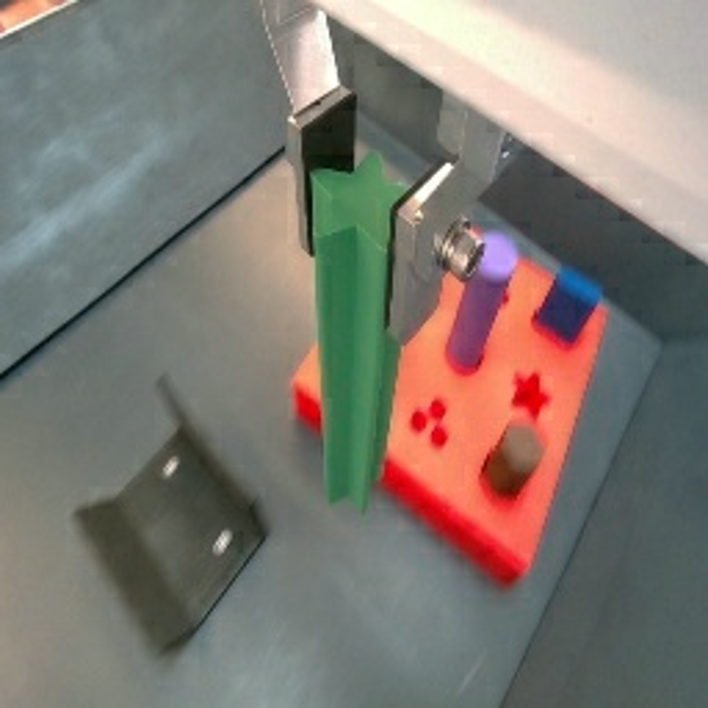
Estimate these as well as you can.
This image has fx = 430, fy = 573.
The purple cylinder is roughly 3.0 cm across.
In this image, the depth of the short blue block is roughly 39.2 cm.
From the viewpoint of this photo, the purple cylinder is 34.2 cm away.
